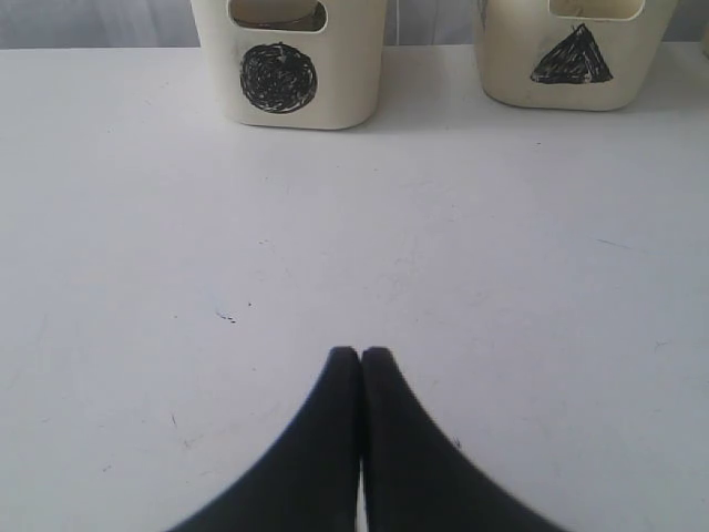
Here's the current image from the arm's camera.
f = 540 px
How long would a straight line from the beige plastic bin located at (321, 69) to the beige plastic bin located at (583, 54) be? Measured in 3D, the distance from the beige plastic bin located at (321, 69) to the beige plastic bin located at (583, 54) is 22.8 cm.
